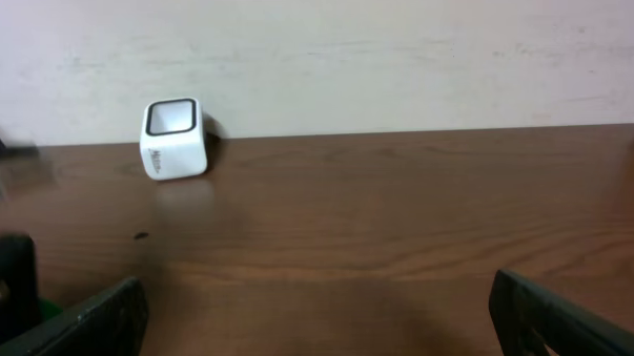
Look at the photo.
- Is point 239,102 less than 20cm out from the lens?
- no
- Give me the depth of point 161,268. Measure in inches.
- approx. 13.4in
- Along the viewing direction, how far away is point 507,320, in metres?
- approx. 0.088m
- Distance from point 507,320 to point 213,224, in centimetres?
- approx. 35.5cm
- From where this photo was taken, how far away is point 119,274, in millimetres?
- approx. 337mm
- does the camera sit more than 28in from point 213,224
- no
